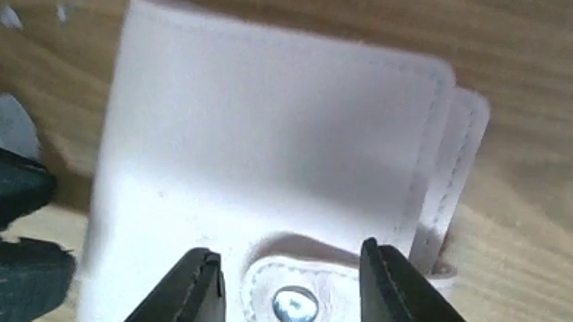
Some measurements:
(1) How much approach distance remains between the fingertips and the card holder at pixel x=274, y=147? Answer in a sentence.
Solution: Measured along the approach axis, the fingertips are short of the card holder at pixel x=274, y=147 by 0.03 meters.
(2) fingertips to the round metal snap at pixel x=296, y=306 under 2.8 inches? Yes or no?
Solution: Yes
